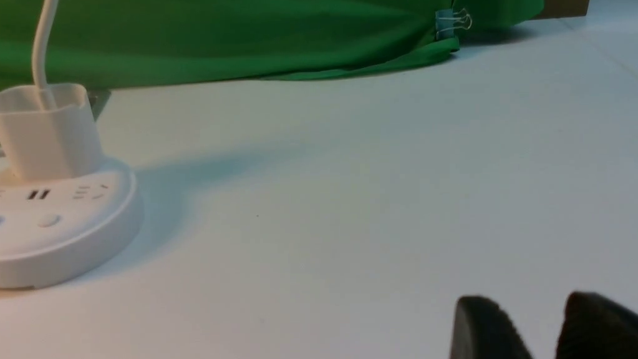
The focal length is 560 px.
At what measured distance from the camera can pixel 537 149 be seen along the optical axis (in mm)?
477

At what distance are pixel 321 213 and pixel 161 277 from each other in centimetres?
12.3

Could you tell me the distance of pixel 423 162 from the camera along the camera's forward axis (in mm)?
474

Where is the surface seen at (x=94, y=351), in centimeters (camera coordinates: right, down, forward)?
(-12.9, 9.9, 32.5)

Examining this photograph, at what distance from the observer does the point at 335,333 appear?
323mm

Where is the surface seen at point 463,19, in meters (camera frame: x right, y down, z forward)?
(0.169, -0.187, 0.664)

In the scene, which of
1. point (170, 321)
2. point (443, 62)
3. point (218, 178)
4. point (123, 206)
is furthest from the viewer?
point (443, 62)

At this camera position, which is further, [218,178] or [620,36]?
[620,36]

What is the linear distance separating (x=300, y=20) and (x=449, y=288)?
1.280 ft

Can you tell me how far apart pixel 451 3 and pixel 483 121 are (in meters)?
0.19

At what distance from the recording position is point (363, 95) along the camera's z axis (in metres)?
0.60

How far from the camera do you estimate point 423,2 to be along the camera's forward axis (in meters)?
0.64

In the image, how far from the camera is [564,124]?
510 millimetres

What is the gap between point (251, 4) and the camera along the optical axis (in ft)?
2.04

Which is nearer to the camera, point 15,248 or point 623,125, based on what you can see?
point 15,248

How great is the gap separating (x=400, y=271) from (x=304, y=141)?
0.20 metres

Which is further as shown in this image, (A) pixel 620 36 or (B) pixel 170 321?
(A) pixel 620 36

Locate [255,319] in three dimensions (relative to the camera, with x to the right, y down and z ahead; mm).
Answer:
(-38, 83, 337)

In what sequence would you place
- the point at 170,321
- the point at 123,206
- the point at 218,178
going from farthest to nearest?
the point at 218,178, the point at 123,206, the point at 170,321

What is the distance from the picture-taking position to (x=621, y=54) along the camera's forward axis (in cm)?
63.5

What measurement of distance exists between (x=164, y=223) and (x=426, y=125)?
0.835 feet

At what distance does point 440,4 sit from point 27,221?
0.48 metres

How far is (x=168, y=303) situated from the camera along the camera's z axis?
0.35 metres
